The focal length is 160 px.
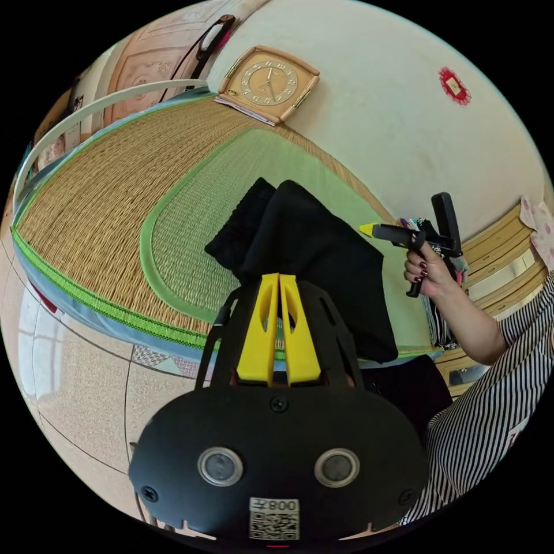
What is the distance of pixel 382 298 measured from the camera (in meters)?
0.375

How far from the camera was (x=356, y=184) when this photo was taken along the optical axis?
0.786 meters

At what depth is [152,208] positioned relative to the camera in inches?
7.07

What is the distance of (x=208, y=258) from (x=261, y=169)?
306 mm

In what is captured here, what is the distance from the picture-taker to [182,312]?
0.162 m

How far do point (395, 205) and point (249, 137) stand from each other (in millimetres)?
1153

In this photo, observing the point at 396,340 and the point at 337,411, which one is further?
the point at 396,340

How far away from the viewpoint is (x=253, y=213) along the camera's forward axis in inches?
8.36

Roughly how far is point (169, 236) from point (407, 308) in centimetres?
76.3

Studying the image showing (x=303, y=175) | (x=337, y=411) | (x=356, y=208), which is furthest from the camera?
(x=356, y=208)

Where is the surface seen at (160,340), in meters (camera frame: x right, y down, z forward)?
(-0.129, 0.064, 0.144)

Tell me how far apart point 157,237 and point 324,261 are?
10.19 inches

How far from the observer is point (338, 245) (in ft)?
0.990

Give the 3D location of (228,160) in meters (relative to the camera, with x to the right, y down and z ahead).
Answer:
(-0.117, -0.284, 0.308)

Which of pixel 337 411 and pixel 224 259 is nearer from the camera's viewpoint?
pixel 337 411

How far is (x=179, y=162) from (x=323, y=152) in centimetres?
85.3

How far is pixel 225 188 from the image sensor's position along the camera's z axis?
271 millimetres

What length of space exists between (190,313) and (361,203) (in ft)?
2.718

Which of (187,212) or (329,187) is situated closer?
(187,212)

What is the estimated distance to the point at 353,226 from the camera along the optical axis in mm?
495

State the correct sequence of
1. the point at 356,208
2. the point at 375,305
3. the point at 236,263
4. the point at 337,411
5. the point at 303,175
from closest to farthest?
the point at 337,411, the point at 236,263, the point at 375,305, the point at 303,175, the point at 356,208

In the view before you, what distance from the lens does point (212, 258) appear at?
207mm

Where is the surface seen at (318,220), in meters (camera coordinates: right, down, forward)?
(0.072, -0.110, 0.275)
